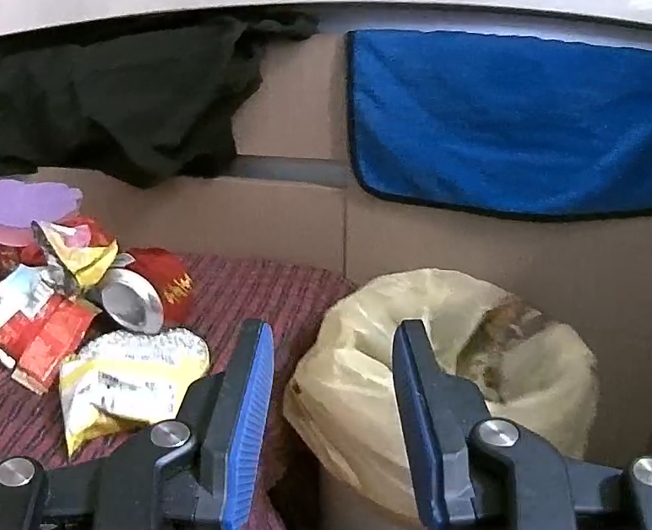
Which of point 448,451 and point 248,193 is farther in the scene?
point 248,193

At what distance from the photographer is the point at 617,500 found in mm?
66

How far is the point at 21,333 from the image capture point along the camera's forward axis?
0.368 m

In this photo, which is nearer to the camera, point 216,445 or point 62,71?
point 216,445

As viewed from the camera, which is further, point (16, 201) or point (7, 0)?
point (7, 0)

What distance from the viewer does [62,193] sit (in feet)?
1.578

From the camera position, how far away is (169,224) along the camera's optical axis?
23.55 inches

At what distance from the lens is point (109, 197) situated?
0.607 m

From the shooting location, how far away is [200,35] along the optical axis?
479 mm

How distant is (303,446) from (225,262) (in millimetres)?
230

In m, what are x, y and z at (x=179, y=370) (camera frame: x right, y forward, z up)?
(-0.096, 0.328, -0.071)

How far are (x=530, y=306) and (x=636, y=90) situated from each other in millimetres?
230

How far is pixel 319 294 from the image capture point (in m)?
0.521

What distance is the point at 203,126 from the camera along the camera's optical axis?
0.493m

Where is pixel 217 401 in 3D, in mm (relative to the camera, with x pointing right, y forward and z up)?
(-20, 91, -25)

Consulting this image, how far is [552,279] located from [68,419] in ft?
1.499

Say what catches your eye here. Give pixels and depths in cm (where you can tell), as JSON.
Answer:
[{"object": "crushed silver can", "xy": [133, 299], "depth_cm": 39.0}, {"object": "blue towel", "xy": [521, 121], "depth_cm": 43.9}, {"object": "black cloth", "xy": [80, 102], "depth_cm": 51.4}, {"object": "purple lid", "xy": [31, 210]}, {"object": "yellow bag", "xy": [447, 354]}]

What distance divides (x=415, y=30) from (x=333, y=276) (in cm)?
26.6
